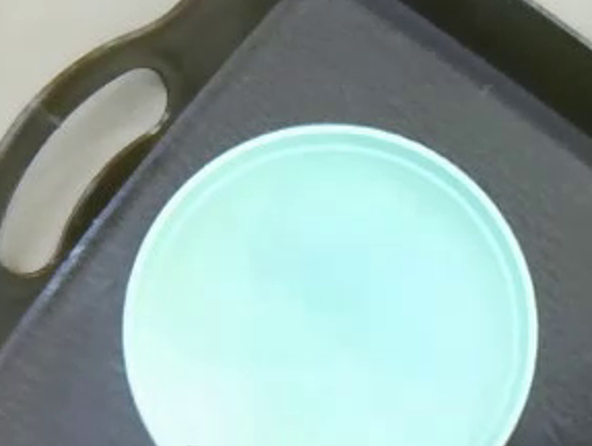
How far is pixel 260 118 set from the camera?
264mm

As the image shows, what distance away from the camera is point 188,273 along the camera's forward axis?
209 mm

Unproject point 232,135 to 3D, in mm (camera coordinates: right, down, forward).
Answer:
(-23, -31, 263)

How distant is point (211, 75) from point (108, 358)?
10.5 centimetres

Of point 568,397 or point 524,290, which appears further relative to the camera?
point 568,397

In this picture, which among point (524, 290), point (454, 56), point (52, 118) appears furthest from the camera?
point (454, 56)

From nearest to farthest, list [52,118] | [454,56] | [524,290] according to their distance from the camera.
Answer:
1. [524,290]
2. [52,118]
3. [454,56]

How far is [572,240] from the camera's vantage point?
0.253 meters

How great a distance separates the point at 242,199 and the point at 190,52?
74mm

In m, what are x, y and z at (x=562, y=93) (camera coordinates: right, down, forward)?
(0.095, -0.048, 0.257)

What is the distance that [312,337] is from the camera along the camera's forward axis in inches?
8.45

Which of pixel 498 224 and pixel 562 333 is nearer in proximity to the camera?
pixel 498 224

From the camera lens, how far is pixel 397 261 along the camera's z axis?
0.215 metres

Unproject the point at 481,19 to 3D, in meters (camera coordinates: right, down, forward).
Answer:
(0.065, -0.074, 0.258)

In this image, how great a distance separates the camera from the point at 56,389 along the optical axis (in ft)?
0.806

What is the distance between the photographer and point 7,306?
9.67 inches

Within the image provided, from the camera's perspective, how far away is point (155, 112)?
0.263m

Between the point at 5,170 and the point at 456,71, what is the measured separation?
0.161 metres

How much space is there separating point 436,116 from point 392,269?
7.4cm

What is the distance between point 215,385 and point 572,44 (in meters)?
0.166

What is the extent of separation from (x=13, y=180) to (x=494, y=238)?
15.2cm

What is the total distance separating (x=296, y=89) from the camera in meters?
0.266

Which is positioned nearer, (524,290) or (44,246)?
(524,290)
